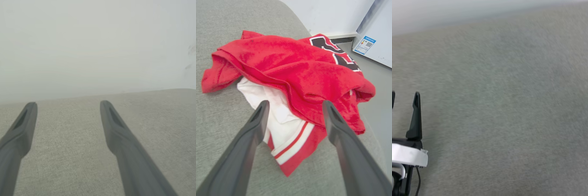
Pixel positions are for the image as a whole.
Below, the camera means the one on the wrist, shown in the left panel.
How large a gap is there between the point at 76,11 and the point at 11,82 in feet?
0.93

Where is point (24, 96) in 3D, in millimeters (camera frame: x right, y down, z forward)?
(-244, -6, 500)

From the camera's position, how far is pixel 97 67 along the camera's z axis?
0.57 metres

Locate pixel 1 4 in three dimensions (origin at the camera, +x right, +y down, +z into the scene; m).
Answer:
(-0.238, -0.233, 0.357)

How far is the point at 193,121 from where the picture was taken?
39.4 centimetres

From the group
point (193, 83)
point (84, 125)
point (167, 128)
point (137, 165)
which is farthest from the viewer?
point (193, 83)

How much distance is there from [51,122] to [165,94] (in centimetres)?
37.7

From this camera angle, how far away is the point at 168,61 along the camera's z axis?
0.72 meters

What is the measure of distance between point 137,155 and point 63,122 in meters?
0.25

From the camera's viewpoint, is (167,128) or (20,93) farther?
(20,93)

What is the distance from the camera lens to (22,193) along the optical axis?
0.583ft

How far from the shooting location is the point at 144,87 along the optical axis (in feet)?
2.42

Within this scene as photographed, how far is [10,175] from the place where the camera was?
2.52 inches

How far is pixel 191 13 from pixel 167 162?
2.047 feet

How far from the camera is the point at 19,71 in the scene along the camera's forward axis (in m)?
0.46

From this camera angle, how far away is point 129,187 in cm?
6.5

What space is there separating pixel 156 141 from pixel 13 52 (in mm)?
418

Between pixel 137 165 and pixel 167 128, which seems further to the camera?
pixel 167 128

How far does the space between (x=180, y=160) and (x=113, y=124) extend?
0.24m

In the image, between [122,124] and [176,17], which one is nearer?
[122,124]

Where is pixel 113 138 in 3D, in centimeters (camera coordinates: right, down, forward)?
(0.8, 2.0, 8.2)

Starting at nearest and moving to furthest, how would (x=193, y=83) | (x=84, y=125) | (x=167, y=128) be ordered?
(x=84, y=125) < (x=167, y=128) < (x=193, y=83)

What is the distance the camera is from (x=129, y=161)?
69 mm
